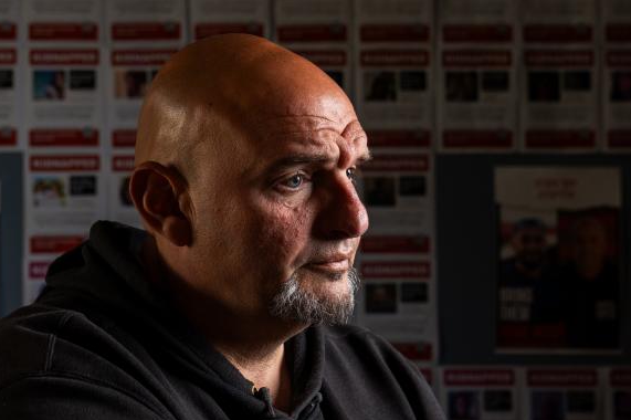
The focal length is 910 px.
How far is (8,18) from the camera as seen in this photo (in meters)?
2.17

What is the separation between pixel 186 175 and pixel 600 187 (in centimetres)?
143

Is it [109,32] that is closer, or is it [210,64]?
[210,64]

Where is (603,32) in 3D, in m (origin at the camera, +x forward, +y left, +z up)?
(2.24, -0.70, 0.43)

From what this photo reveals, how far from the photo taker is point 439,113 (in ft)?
7.27

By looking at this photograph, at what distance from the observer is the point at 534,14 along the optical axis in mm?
2237

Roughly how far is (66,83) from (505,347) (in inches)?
48.8

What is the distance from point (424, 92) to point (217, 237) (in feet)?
4.15

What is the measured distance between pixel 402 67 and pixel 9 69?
0.95 metres

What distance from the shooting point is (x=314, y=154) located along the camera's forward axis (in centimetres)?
103

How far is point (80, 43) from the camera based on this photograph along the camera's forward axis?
218cm

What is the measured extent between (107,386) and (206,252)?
9.2 inches

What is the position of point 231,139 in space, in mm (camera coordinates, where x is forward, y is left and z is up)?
(1035, 96, 80)

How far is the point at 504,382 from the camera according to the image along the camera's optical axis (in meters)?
2.21

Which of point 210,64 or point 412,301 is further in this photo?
point 412,301

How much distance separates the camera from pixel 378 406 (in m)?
1.23

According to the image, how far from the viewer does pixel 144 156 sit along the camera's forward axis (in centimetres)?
114

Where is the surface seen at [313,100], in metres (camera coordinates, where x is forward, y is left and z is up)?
(1.05, 0.00, 0.13)

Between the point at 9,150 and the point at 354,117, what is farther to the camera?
the point at 9,150

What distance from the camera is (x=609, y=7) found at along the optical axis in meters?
2.24

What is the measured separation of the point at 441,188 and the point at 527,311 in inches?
14.3
